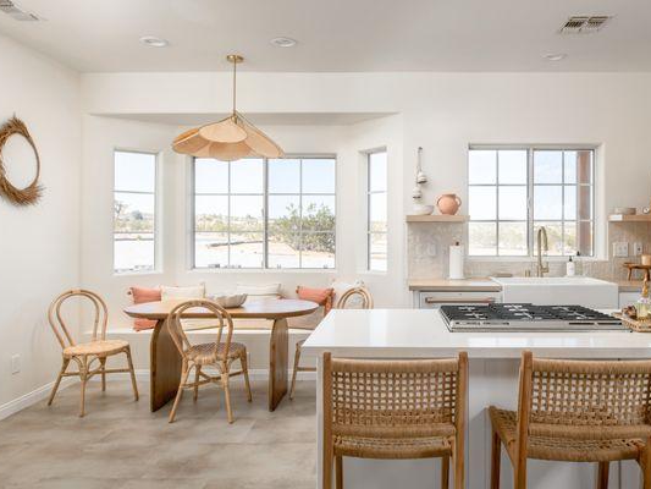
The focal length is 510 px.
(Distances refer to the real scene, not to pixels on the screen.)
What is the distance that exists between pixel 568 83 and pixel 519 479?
164 inches

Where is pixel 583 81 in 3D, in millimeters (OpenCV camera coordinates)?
(2374, -1504, 4781)

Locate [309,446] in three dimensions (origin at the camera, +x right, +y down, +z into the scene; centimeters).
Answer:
(-10, 126, 319)

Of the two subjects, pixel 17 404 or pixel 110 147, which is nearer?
pixel 17 404

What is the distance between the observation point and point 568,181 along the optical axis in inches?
197

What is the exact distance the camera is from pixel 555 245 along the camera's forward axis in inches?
197

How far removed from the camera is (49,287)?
14.1 feet

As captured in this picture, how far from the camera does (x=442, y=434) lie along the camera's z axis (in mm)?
1681

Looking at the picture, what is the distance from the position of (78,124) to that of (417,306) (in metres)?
3.50

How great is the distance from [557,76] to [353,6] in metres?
2.39

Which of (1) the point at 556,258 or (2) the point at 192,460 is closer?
(2) the point at 192,460

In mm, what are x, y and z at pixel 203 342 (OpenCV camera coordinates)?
(-1125, 905, 4663)

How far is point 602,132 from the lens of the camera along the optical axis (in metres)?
4.79

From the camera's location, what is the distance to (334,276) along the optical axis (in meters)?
5.28

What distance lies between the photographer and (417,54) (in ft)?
14.1

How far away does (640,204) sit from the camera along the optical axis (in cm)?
480

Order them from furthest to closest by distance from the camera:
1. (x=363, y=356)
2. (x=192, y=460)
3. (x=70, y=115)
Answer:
(x=70, y=115)
(x=192, y=460)
(x=363, y=356)

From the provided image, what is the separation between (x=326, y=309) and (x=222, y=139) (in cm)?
212

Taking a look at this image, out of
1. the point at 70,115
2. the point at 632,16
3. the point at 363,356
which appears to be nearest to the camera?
the point at 363,356

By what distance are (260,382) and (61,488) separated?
2.18 metres

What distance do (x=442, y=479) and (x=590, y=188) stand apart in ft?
13.1

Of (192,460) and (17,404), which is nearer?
(192,460)

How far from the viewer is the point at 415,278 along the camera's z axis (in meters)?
4.78
